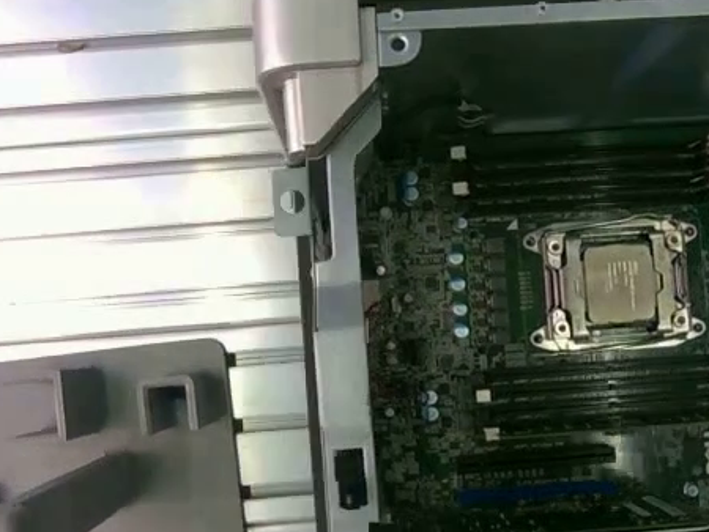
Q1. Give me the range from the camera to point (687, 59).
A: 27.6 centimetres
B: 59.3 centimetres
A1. A

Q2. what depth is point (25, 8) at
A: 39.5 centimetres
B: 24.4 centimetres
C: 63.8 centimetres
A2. A

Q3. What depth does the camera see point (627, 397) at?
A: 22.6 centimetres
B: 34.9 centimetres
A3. B

